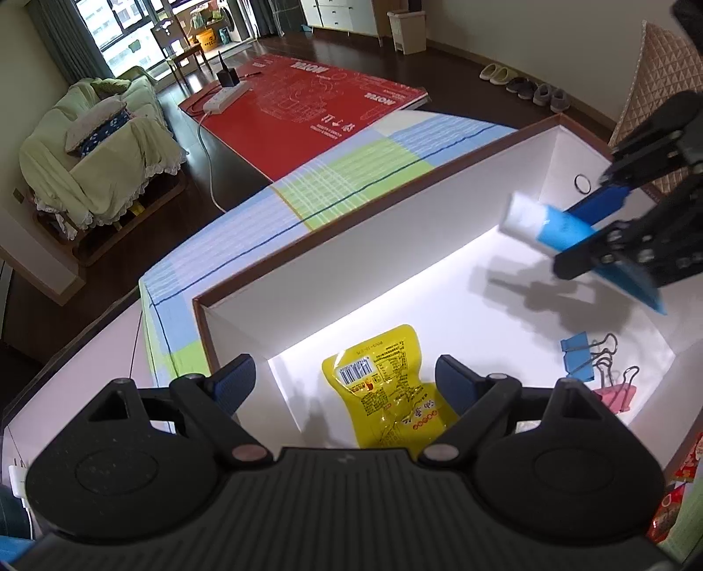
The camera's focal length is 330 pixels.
Point (x=566, y=374) lies at a distance from the yellow packet at (x=389, y=391) of about 15.6 cm.
In terms of distance to the camera, between point (x=117, y=249) and the yellow packet at (x=389, y=391) the larger belongs to point (x=117, y=249).
For point (x=439, y=286) versus point (x=83, y=240), closer to the camera is point (x=439, y=286).
The distance from the camera to point (x=466, y=258) is 30.0 cm.
The distance between the lens and point (x=566, y=374) is 22.3 cm.
Point (x=513, y=149) lies at a distance from point (x=439, y=286) of about 14.0 cm.
From the lens, point (x=513, y=149) is about 23.1 cm away.
